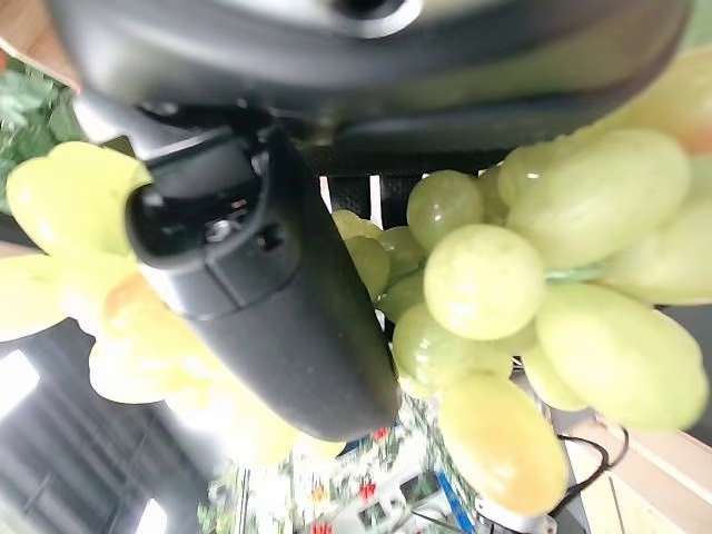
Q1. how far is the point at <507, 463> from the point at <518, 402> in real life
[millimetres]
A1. They're about 16 millimeters apart.

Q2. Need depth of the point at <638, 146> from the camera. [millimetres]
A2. The depth is 66 millimeters.

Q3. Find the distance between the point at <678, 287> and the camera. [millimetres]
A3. 75 millimeters from the camera.

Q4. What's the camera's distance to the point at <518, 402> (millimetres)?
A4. The camera is 86 millimeters from the point at <518, 402>.

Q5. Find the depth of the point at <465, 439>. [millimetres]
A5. Depth: 81 millimeters.

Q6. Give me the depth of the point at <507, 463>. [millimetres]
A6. I'd estimate 76 millimeters.

